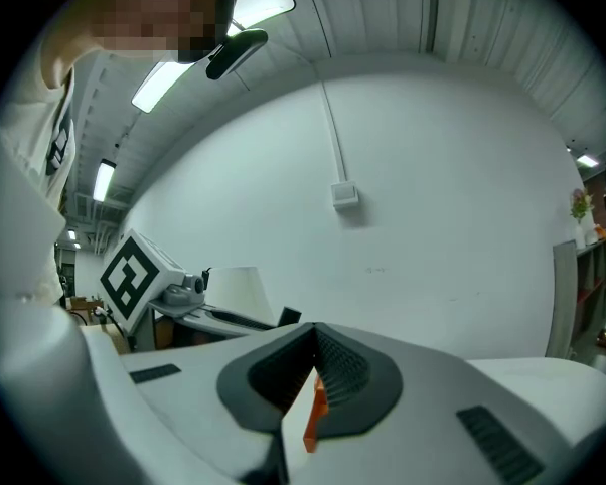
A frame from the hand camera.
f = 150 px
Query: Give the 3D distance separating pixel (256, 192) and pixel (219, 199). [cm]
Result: 25.2
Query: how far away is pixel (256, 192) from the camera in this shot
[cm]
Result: 67.3
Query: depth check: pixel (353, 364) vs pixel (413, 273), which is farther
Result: pixel (413, 273)
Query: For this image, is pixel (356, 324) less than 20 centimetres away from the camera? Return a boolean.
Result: False
